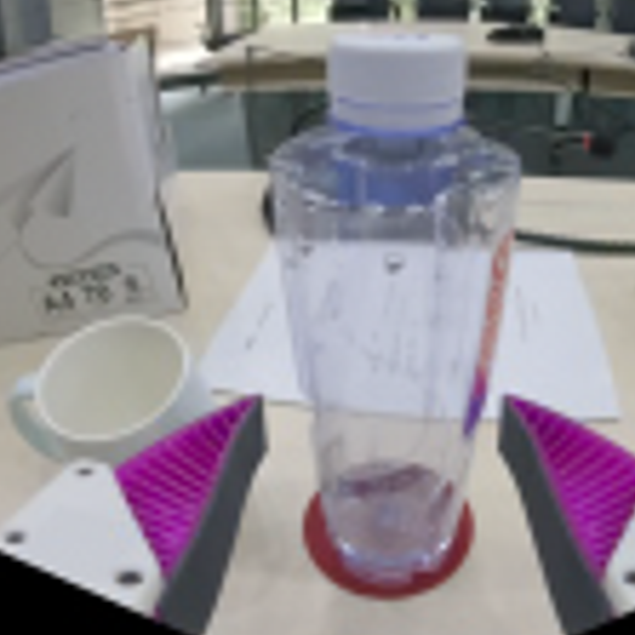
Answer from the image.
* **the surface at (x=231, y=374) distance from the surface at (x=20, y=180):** 21.0 cm
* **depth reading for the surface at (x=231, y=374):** 35.6 cm
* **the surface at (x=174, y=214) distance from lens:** 56.1 cm
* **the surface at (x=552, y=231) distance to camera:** 46.9 cm
